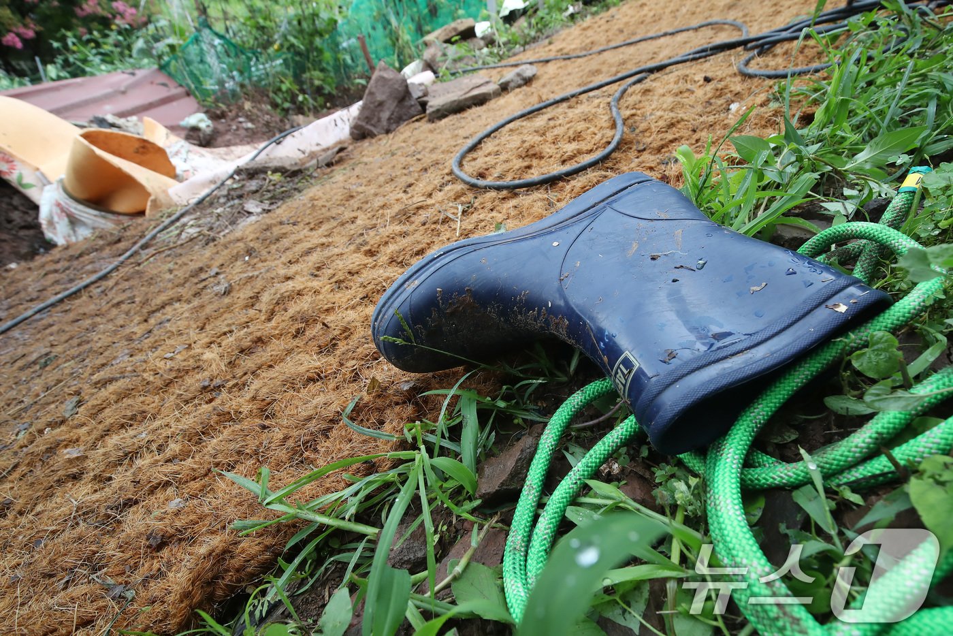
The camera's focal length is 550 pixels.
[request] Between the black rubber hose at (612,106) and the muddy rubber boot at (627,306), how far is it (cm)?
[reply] 39.1 cm
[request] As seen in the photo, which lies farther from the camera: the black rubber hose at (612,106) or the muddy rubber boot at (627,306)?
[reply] The black rubber hose
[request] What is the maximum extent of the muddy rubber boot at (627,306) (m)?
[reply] 0.302 m
